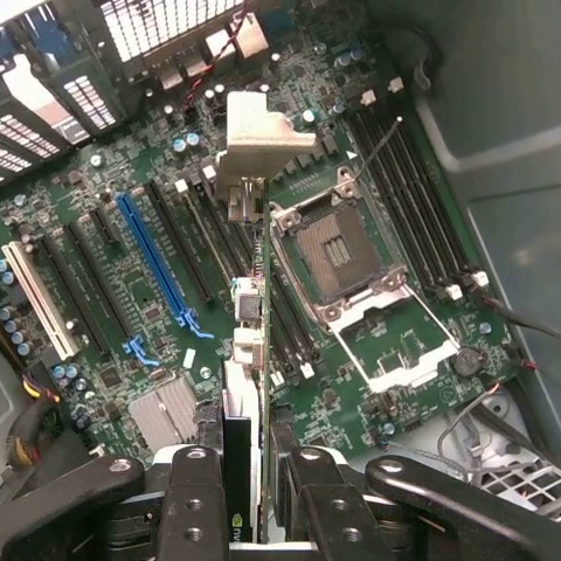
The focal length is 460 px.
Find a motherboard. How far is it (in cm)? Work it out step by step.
Location: (116, 254)
Opposite edges: (51, 376), (437, 166)
Apparent span = √((437 − 51)² + (376 − 166)²) = 439 px
Real span ≈ 30.7 cm
Depth = focal length × real span / apparent span = 460 × 30.7 / 439 = 32.2 cm
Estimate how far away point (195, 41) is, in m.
0.286
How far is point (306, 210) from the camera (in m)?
0.318
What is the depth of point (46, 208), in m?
0.314
